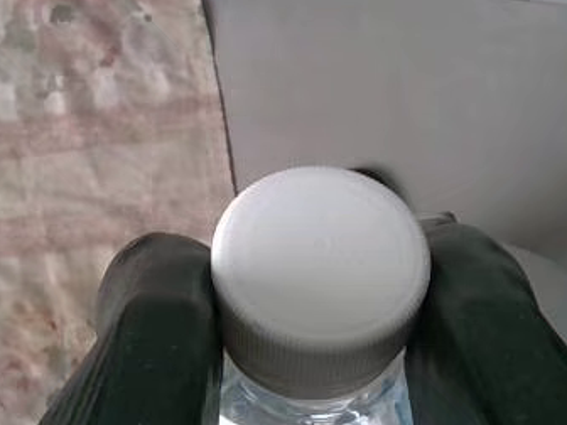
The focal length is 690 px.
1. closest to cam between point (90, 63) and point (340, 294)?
Point (340, 294)
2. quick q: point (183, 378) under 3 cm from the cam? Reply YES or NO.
NO
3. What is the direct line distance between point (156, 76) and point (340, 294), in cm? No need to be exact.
61 cm
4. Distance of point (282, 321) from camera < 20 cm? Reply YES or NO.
YES
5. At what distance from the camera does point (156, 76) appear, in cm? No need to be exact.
66 cm
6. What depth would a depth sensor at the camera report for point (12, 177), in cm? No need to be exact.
69 cm
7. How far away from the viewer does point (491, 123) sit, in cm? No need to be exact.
63 cm
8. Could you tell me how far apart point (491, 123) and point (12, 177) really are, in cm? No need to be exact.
47 cm
